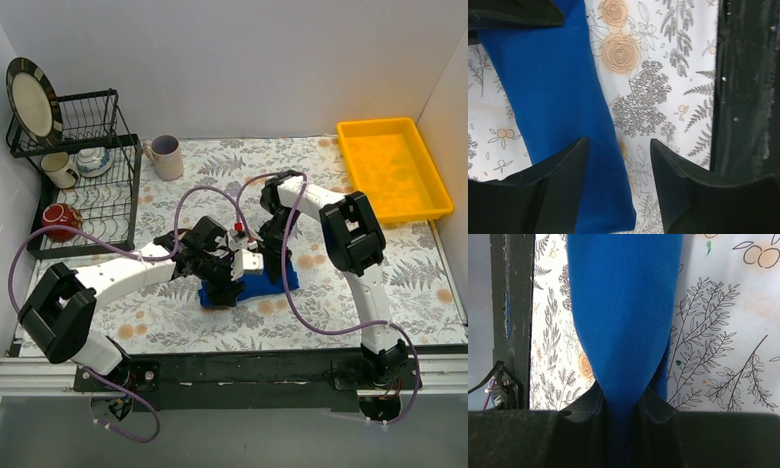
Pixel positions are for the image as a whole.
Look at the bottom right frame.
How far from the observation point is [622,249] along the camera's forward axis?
99 millimetres

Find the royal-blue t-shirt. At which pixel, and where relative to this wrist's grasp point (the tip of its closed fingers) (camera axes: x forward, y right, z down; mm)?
(624, 307), offset (-50, 2, -43)

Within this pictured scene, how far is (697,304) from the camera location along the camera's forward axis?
0.409 feet

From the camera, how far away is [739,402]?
0.120 m

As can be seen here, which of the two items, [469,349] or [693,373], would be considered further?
[469,349]

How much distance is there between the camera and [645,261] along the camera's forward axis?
10.0 cm

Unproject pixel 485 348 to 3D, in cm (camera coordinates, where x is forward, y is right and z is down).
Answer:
(39.7, -29.1, -0.9)

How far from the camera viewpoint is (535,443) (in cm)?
3.3

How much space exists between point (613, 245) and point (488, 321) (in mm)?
360

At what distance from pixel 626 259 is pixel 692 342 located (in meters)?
0.069

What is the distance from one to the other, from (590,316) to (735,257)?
88 millimetres

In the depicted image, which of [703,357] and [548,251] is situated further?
[548,251]

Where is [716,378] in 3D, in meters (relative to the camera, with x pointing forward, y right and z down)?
(0.126, 0.061, 0.017)

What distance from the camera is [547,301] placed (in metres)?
0.228

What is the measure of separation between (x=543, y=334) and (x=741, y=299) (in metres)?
0.221

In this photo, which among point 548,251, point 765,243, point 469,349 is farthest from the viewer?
point 469,349

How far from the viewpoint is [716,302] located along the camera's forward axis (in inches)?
4.62

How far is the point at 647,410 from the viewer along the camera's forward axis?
7.8 centimetres
